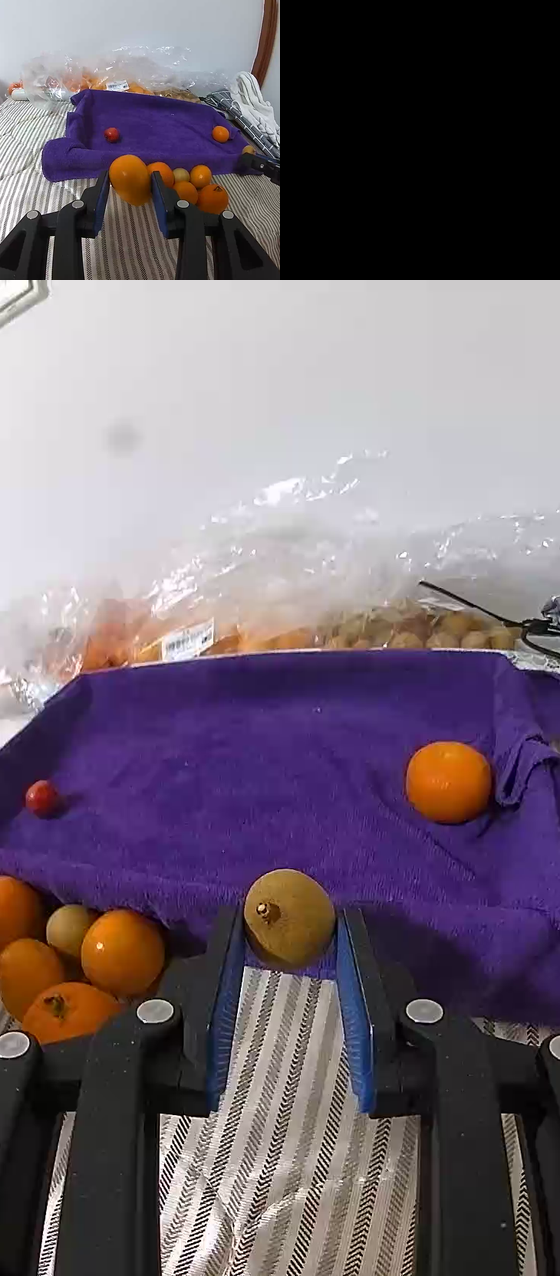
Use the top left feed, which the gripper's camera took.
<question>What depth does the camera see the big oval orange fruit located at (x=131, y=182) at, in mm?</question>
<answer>About 109 millimeters.</answer>
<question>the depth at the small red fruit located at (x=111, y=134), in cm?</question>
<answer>About 23.2 centimeters.</answer>
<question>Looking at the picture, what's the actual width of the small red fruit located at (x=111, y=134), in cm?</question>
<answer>About 2.4 centimeters.</answer>
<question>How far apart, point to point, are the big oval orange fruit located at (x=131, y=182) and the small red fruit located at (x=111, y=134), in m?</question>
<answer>About 0.131 meters.</answer>
